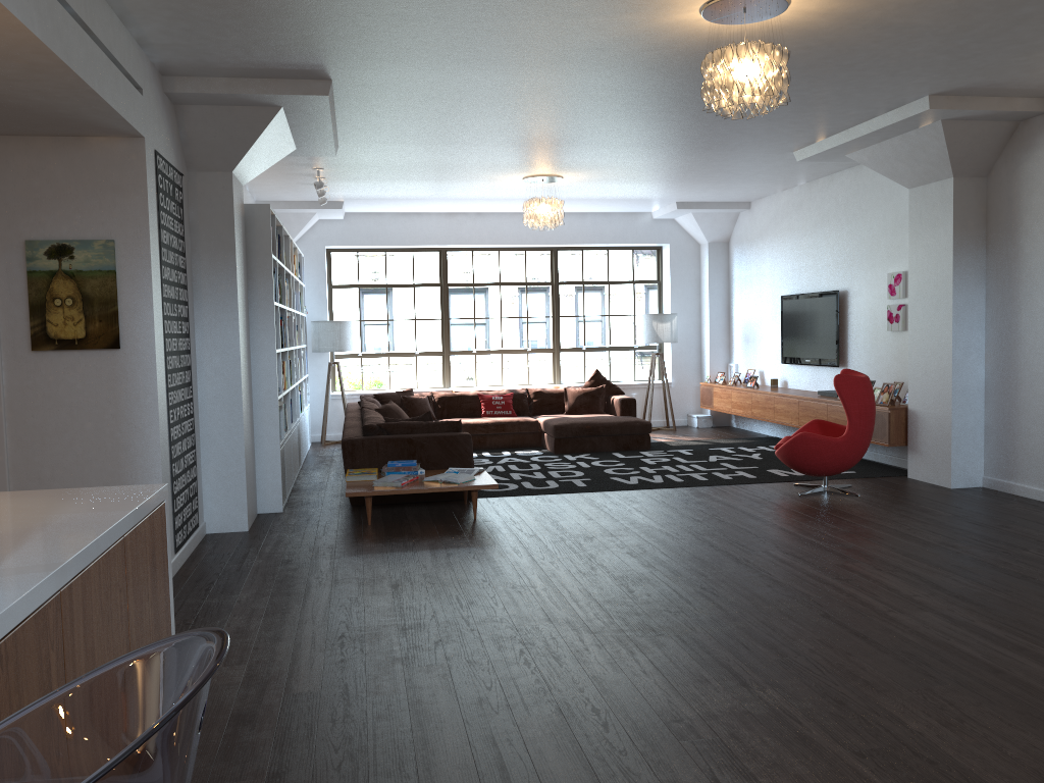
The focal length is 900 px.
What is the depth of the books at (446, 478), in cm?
684.0
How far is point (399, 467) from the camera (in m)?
7.17
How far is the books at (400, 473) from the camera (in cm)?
718.6
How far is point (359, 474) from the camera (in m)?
7.05
